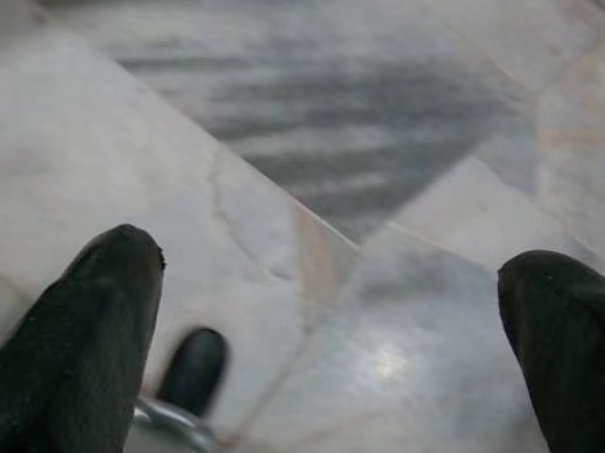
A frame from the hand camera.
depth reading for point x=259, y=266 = 66.1 centimeters
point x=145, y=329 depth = 9.3 centimeters
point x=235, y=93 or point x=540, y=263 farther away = point x=235, y=93
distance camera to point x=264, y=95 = 68.4 centimeters
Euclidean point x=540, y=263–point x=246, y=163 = 59.7 centimeters
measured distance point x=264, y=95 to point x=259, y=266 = 21.8 centimeters
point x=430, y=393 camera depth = 67.9 centimeters
